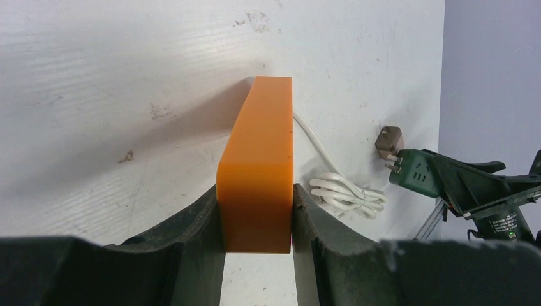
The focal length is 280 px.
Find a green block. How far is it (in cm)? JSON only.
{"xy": [415, 174], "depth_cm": 38.2}
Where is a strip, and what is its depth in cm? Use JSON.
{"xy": [259, 171], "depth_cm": 11.1}
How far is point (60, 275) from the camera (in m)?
0.03
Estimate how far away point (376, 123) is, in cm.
42.9
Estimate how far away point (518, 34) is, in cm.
54.4
